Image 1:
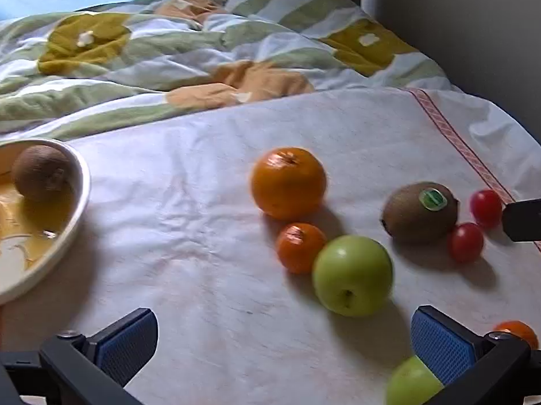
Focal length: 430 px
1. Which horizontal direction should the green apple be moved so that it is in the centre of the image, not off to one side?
Left
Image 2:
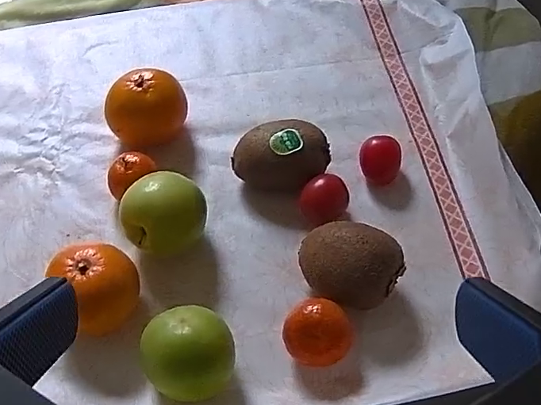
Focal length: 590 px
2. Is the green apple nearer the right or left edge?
Left
